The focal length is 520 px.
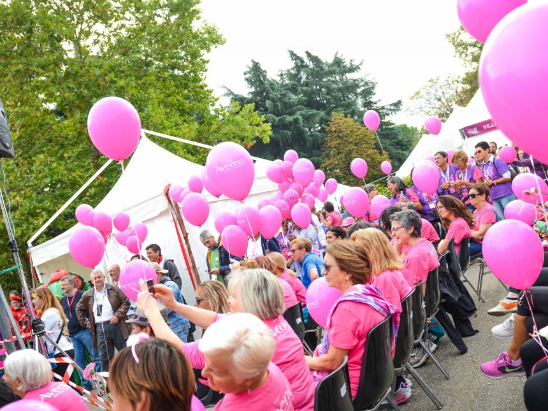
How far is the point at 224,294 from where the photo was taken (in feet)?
14.6

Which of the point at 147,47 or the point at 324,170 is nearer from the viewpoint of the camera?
the point at 147,47

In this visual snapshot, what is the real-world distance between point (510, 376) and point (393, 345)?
1096mm

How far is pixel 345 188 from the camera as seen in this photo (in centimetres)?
1683

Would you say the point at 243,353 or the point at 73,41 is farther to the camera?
the point at 73,41

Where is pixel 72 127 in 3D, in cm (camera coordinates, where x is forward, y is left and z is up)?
(1687, 666, 258)

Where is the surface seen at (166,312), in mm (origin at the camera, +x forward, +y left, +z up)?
(5570, 1156, -1149)

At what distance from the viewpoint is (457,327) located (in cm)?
534

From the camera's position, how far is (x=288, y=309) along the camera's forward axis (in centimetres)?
441

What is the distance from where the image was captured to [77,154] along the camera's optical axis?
1695 centimetres

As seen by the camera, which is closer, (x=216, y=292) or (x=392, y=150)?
(x=216, y=292)

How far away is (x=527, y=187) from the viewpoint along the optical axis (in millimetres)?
5757

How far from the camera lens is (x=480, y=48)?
3837cm

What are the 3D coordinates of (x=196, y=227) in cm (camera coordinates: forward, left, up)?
(1037, 156, -44)

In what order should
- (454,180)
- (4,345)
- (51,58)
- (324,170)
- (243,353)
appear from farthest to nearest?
1. (324,170)
2. (51,58)
3. (454,180)
4. (4,345)
5. (243,353)

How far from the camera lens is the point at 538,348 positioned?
115 inches

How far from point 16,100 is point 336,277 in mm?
15780

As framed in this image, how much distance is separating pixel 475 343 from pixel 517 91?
3.98 meters

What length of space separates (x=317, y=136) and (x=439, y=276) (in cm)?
2865

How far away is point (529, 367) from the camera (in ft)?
9.62

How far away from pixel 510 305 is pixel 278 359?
2.67 metres

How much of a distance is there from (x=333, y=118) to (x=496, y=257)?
28.5 meters

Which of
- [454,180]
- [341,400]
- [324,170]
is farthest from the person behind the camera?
[324,170]
